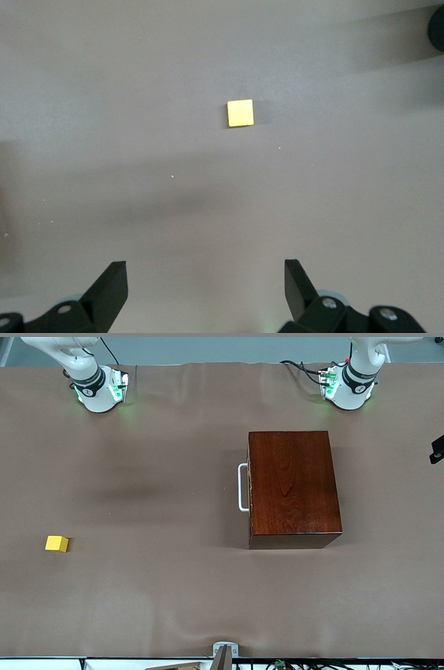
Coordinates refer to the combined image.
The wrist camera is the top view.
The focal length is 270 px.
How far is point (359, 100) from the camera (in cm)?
56.5
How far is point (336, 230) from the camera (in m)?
0.618
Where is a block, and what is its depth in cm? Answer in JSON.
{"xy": [240, 112], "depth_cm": 53.2}
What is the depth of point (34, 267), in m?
0.659
